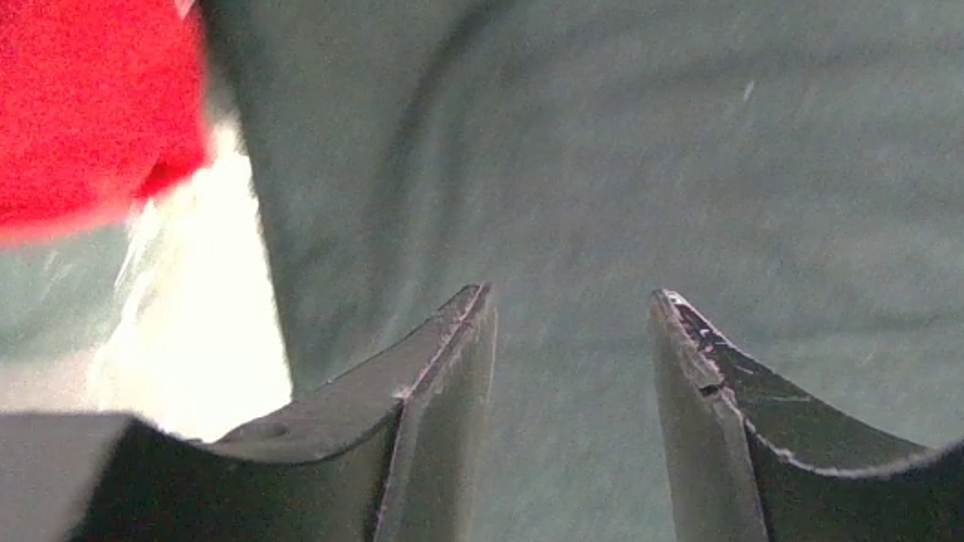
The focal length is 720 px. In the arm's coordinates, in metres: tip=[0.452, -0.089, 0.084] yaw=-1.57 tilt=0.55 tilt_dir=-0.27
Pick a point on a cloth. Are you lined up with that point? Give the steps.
Cloth: pixel (94, 41)
Going straight down, the gripper lands at: (535, 201)
Gap right in the picture ≈ -0.082 m
Gap up in the picture ≈ 0.054 m
Picture right, in the arm's axes = (cos(yaw), sin(yaw)) = (cos(-1.57), sin(-1.57)) = (0.001, -1.000)
Picture up, in the arm's axes = (-sin(yaw), cos(yaw)) = (1.000, 0.001)
Move = gap right * picture right + gap up * picture up = -0.082 * (0.001, -1.000) + 0.054 * (1.000, 0.001) = (0.054, 0.082) m
Target = tip + move = (0.452, -0.089) + (0.054, 0.082) = (0.506, -0.007) m
Length of the move = sqrt(0.054^2 + 0.082^2) = 0.098 m
Lined up (within 0.02 m)? 0.098 >= 0.02, so no
